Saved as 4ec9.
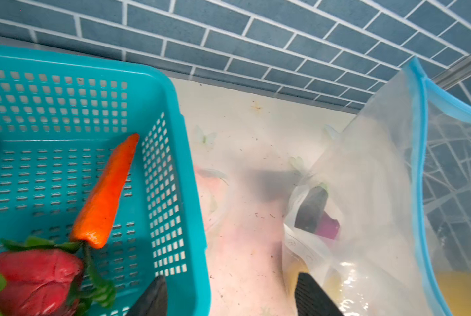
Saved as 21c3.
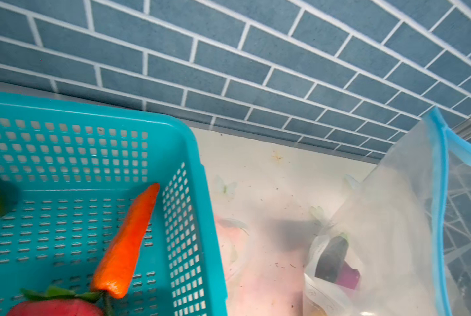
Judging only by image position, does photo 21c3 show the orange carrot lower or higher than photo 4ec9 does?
Lower
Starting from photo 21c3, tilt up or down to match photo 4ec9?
Down
